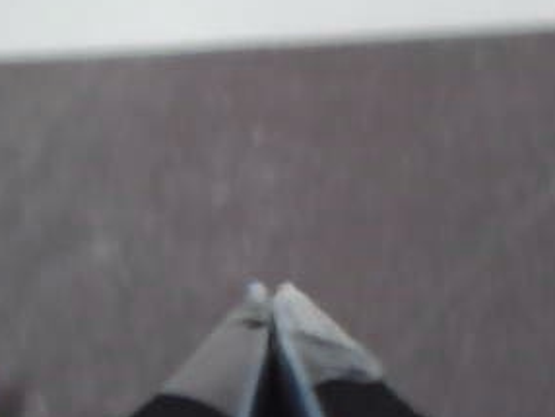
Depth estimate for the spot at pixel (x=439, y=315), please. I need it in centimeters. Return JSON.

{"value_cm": 43.9}

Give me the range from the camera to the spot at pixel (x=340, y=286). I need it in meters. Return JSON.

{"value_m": 0.467}

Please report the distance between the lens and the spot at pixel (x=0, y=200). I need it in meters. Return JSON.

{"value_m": 0.581}

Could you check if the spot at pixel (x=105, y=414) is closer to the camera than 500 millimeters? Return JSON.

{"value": true}

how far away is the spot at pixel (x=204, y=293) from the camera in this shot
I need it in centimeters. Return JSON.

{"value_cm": 47.2}

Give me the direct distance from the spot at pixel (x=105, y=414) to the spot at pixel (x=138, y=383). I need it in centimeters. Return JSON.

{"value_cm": 2.2}

